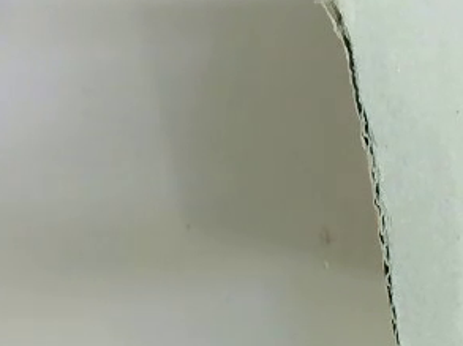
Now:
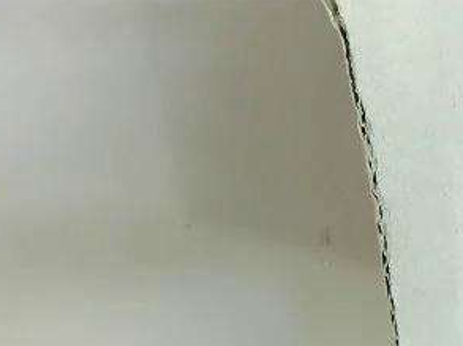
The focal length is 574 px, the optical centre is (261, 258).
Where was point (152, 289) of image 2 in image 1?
[151, 291]
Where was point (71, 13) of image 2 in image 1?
[71, 14]
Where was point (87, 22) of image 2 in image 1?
[86, 23]
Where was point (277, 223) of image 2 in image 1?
[276, 225]
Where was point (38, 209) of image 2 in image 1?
[37, 210]
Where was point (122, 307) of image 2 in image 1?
[121, 308]
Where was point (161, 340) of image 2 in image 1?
[161, 342]
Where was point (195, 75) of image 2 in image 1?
[194, 76]
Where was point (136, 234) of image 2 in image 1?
[135, 236]
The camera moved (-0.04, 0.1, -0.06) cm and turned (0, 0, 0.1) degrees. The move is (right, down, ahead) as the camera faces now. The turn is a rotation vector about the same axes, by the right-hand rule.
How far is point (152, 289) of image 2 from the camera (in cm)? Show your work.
Match in image 1: (151, 291)
Lens distortion: small
Without the rotation = (151, 291) rotated by (0, 0, -0.1) degrees = (151, 291)
Disparity in y = 291 - 289 = 2 px, too small to triangulate
Depth ~ 29.3 cm
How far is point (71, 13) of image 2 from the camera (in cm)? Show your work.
Match in image 1: (71, 14)
Lens distortion: too large to triangulate
Depth ~ 24.8 cm
